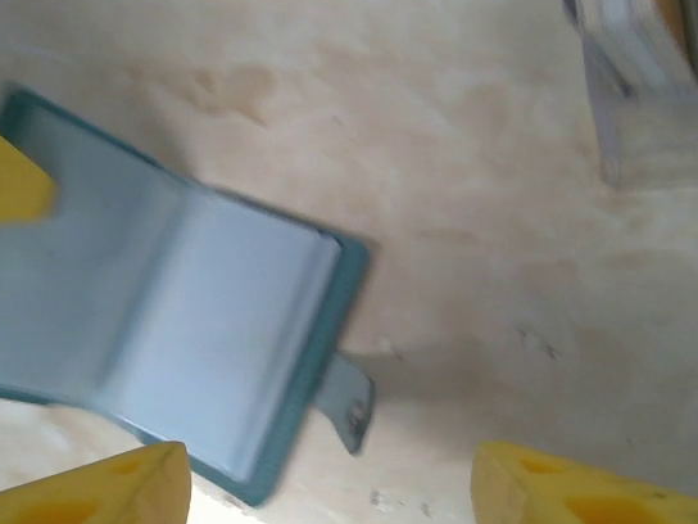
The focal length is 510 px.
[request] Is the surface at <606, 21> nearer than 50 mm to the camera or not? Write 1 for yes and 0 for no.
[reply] 0
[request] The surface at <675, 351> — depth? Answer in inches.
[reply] 6.7 in
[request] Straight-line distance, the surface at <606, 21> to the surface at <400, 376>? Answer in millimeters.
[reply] 123 mm
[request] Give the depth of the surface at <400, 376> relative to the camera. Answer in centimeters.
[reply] 18.3 cm
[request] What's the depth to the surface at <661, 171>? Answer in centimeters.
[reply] 18.2 cm
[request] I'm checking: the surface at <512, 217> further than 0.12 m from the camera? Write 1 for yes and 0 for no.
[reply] 1
